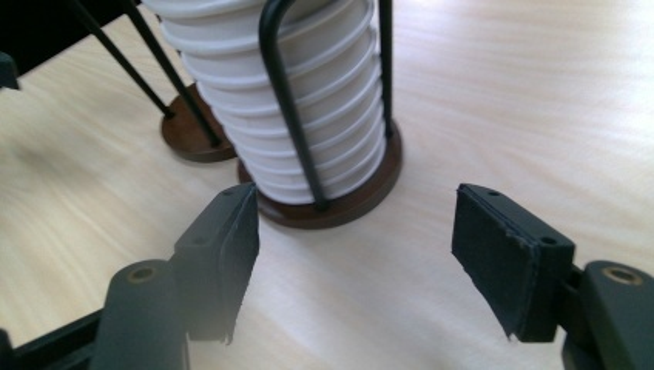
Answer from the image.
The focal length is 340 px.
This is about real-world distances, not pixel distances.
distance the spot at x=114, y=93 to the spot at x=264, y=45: 317 mm.
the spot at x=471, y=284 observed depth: 157 mm.
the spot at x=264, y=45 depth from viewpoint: 105 mm.
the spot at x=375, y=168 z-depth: 194 mm.
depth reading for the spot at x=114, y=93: 346 mm.
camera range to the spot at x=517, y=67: 238 mm.
